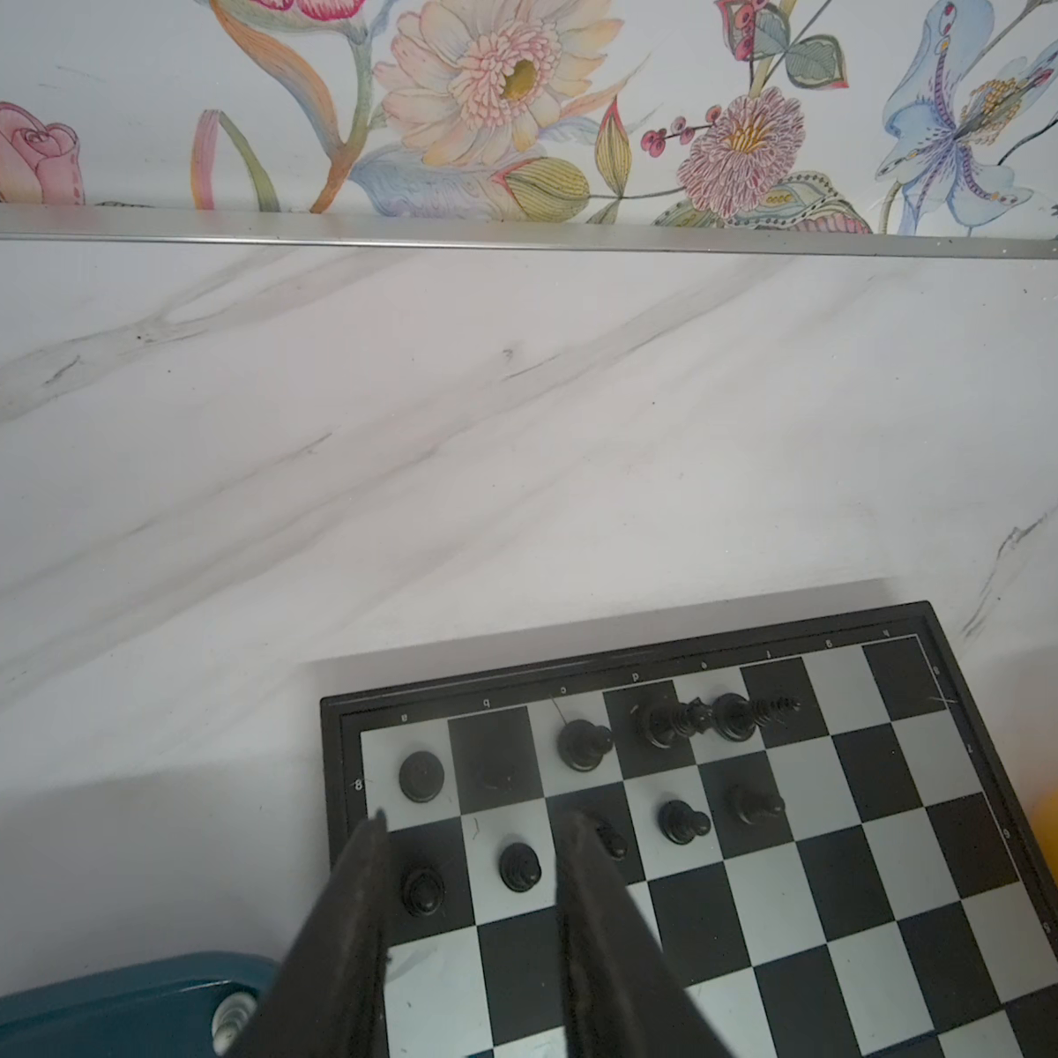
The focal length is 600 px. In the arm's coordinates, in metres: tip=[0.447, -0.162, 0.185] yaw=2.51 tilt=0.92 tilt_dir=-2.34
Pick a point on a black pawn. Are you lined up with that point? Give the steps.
Black pawn: pixel (522, 868)
Spot straight below the gripper: (396, 833)
Offset right in the image ≈ 0.047 m
Offset up in the image ≈ -0.012 m
Image right, in the arm's axes = (cos(yaw), sin(yaw)) = (cos(2.51), sin(2.51)) = (-0.807, 0.590)
Image up, in the arm's axes = (-sin(yaw), cos(yaw)) = (-0.590, -0.807)
Move = offset right × image right + offset up × image up = 0.047 × (-0.807, 0.590) + (-0.012) × (-0.590, -0.807) = (-0.031, 0.037) m
Target = tip + move = (0.447, -0.162) + (-0.031, 0.037) = (0.416, -0.125) m
Distance to move = √((-0.031)² + 0.037²) = 0.048 m
Lined up (within 0.02 m)? 0.048 ≥ 0.02, so no
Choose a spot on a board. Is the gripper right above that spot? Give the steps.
Board: pixel (863, 923)
Spot straight below the gripper: (396, 833)
Offset right in the image ≈ 0.196 m
Offset up in the image ≈ -0.034 m
Image right, in the arm's axes = (cos(yaw), sin(yaw)) = (cos(2.51), sin(2.51)) = (-0.807, 0.590)
Image up, in the arm's axes = (-sin(yaw), cos(yaw)) = (-0.590, -0.807)
Move = offset right × image right + offset up × image up = 0.196 × (-0.807, 0.590) + (-0.034) × (-0.590, -0.807) = (-0.138, 0.143) m
Target = tip + move = (0.447, -0.162) + (-0.138, 0.143) = (0.309, -0.019) m
Distance to move = √((-0.138)² + 0.143²) = 0.199 m
Lined up (within 0.02 m)? 0.199 ≥ 0.02, so no
